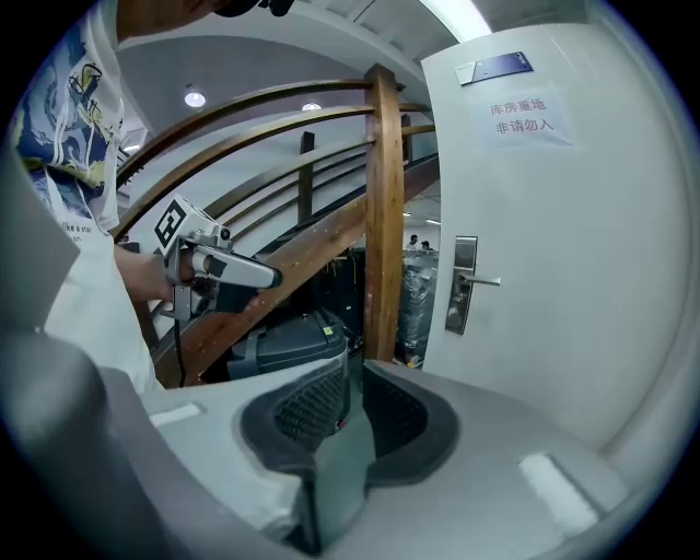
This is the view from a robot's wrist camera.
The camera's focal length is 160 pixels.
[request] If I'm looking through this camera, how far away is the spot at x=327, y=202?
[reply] The spot at x=327, y=202 sits about 211.4 cm away.
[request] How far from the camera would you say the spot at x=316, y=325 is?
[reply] It's roughly 81.6 cm from the lens.
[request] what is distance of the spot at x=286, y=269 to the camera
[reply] Its depth is about 70.3 cm.
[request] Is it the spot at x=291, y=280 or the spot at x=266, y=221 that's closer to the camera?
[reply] That would be the spot at x=291, y=280.
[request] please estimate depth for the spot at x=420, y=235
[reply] The camera is 378.6 cm from the spot at x=420, y=235.
